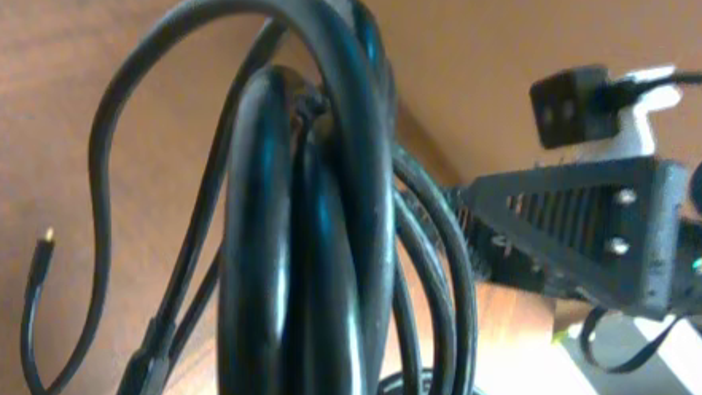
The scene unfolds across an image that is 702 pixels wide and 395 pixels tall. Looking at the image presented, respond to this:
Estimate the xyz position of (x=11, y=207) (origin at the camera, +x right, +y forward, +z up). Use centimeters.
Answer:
(-24.8, 35.9, -0.8)

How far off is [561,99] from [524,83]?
1.855 ft

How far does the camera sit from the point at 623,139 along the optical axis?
0.281 metres

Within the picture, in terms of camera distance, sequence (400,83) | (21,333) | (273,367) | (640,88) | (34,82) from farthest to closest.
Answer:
(400,83), (34,82), (21,333), (640,88), (273,367)

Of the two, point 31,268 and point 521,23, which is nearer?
point 31,268

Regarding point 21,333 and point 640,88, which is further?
point 21,333

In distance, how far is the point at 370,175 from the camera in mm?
68

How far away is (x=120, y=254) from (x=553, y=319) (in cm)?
73.7

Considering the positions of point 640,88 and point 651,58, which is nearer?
point 640,88

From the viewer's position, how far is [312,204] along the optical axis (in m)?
0.066

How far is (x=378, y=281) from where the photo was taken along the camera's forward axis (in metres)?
0.066

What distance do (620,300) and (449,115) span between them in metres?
0.705

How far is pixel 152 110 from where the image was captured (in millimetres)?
496

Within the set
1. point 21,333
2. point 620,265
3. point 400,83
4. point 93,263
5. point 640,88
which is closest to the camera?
point 620,265

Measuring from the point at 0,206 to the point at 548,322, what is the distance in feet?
2.630

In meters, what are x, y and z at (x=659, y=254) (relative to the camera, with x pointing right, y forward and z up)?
(0.124, 0.217, -0.023)

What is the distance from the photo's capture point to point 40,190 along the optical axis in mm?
381

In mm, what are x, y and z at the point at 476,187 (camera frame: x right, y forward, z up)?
(53, 223, 5)

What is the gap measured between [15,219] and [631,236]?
0.384 metres

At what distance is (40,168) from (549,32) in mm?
707

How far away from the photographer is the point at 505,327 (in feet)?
2.520

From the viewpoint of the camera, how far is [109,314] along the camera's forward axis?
0.374 metres

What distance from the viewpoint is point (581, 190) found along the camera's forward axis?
225 mm
